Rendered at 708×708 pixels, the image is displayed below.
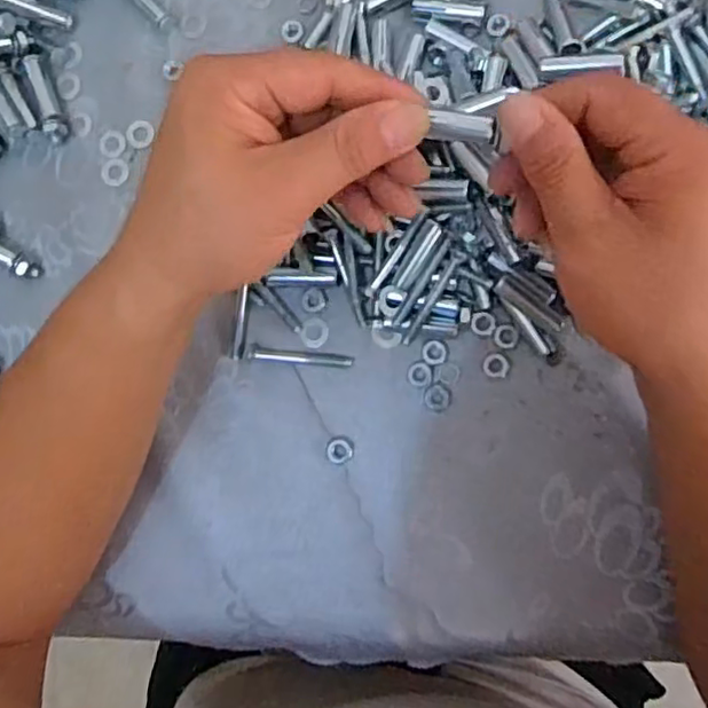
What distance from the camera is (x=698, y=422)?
272 millimetres

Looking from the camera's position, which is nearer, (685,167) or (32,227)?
(685,167)

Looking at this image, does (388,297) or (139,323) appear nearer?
(139,323)

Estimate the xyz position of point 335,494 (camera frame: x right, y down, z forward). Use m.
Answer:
(-0.010, 0.074, 0.384)

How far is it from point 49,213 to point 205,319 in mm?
117

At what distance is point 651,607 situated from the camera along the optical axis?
36.3 centimetres

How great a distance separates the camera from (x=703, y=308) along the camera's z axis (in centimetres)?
25.6

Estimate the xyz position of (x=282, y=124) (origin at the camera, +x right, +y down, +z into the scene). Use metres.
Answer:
(-0.029, -0.092, 0.282)

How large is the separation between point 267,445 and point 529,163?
0.677 ft

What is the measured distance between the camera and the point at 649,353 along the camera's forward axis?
0.26 m

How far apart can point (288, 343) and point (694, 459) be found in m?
0.21

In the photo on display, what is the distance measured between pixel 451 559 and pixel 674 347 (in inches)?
6.79

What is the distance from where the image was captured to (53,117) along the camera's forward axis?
0.40 metres

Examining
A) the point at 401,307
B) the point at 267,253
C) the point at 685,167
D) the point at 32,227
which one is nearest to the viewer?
the point at 685,167

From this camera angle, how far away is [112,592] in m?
0.39

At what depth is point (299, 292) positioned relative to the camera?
0.39 metres

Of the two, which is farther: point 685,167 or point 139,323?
point 139,323

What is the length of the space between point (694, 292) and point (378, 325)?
0.17m

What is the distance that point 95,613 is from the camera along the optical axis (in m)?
0.39

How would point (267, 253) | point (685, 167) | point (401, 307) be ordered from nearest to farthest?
point (685, 167) → point (267, 253) → point (401, 307)

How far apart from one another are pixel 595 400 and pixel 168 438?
0.23m

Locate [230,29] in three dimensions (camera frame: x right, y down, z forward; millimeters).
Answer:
(-71, -186, 402)

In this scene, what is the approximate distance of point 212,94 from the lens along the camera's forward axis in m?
0.25
